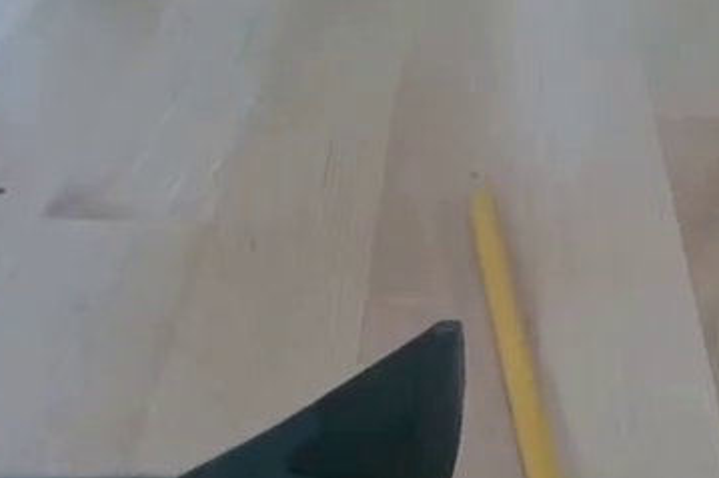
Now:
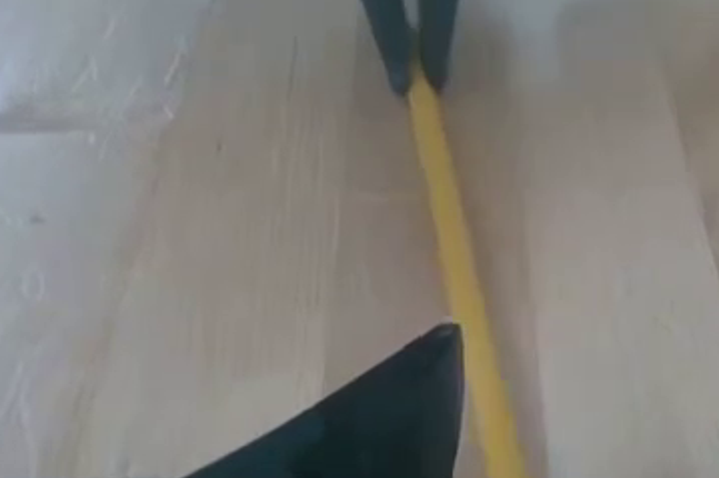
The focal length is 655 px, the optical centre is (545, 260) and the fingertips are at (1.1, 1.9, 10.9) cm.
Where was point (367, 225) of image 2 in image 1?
[389, 324]
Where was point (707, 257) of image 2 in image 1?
[706, 367]
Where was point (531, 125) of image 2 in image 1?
[544, 234]
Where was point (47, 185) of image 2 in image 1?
[94, 268]
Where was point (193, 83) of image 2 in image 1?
[232, 183]
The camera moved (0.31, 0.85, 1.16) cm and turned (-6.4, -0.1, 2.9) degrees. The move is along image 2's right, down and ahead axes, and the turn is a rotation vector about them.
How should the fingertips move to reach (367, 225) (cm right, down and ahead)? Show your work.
Match in image 1: (389, 324)
Lens distortion: small
Without the rotation = (389, 324) rotated by (6.4, 0.1, -2.9) degrees = (393, 258)
Disparity in y = 258 - 225 = 33 px
Pixels from centre = 258 - 260 = -2 px
Depth = (focal length * move down - pixels from centre * move ahead) / disparity = (655 * 0.85 - (-2) * 1.16) / 33 = (556.75 - (-2.32)) / 33 = 559.07 / 33 = 16.9 cm
Right of the camera = (x - centre x) * depth / focal length = (367 - 545) * 16.9 / 655 = -4.6 cm
Down from the camera = (y - centre y) * depth / focal length = (225 - 260) * 16.9 / 655 = -0.9 cm
Offset = (right, down, depth) - fingertips = (-4.6, -0.9, 16.9) - (1.1, 1.9, 10.9) = (-5.7, -2.8, 6.0) cm
If I closed now, would that point be between the fingertips? no
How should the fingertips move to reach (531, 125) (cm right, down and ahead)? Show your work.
Match in image 1: (544, 234)
Lens distortion: small
Without the rotation = (544, 234) rotated by (6.4, 0.1, -2.9) degrees = (542, 160)
Disparity in y = 160 - 125 = 35 px
Pixels from centre = 160 - 260 = -100 px
Depth = (focal length * move down - pixels from centre * move ahead) / disparity = (655 * 0.85 - (-100) * 1.16) / 35 = (556.75 - (-116)) / 35 = 672.75 / 35 = 19.2 cm
Right of the camera = (x - centre x) * depth / focal length = (531 - 545) * 19.2 / 655 = -0.4 cm
Down from the camera = (y - centre y) * depth / focal length = (125 - 260) * 19.2 / 655 = -4.0 cm
Offset = (right, down, depth) - fingertips = (-0.4, -4.0, 19.2) - (1.1, 1.9, 10.9) = (-1.5, -5.9, 8.3) cm
If I closed now, would that point be between the fingertips? no
